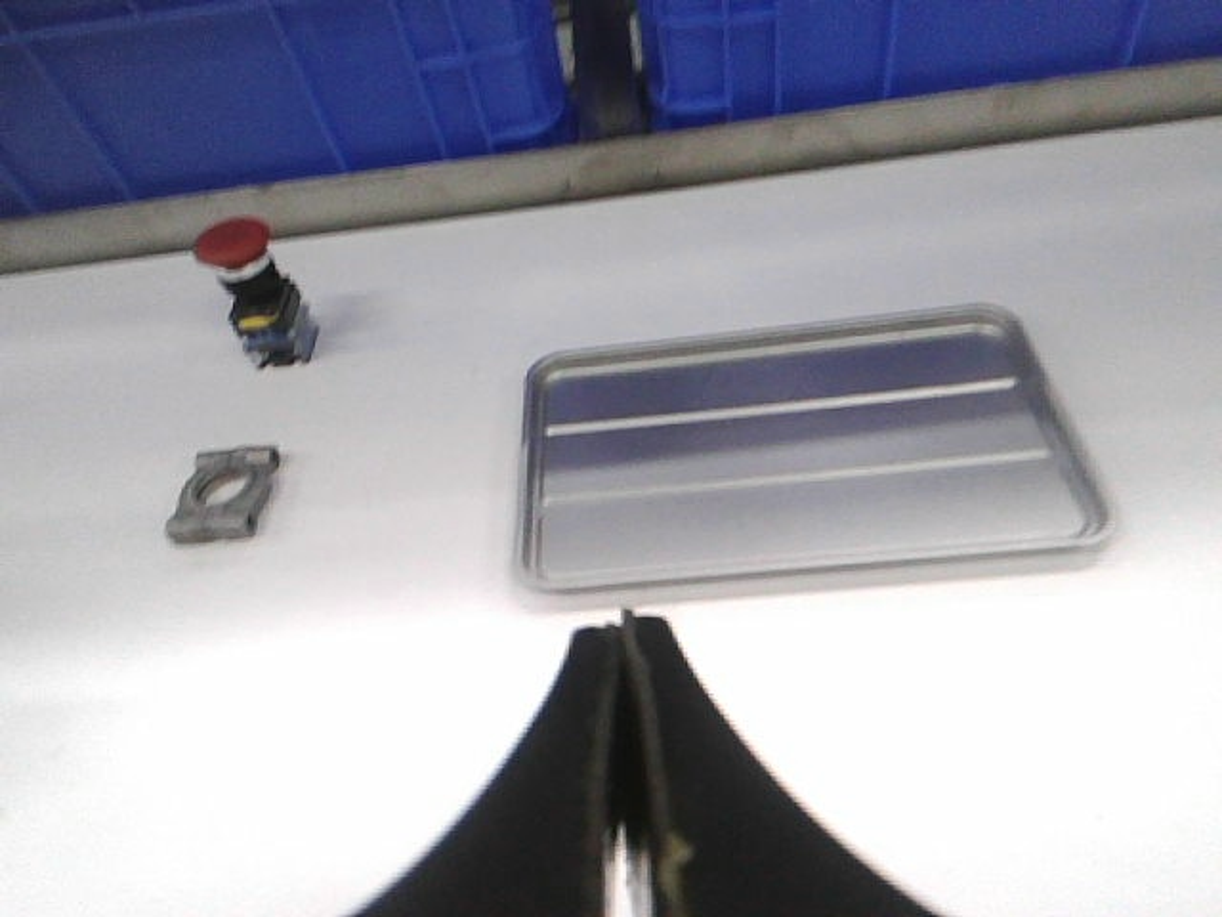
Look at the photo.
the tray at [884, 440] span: 0.23 m.
